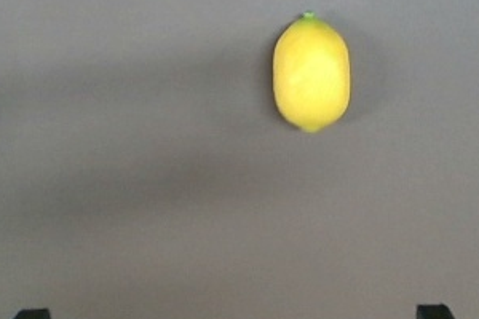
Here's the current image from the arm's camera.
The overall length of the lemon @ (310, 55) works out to 9.0 centimeters.
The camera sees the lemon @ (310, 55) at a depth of 45.4 centimeters.
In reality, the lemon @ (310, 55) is 5.6 centimeters wide.
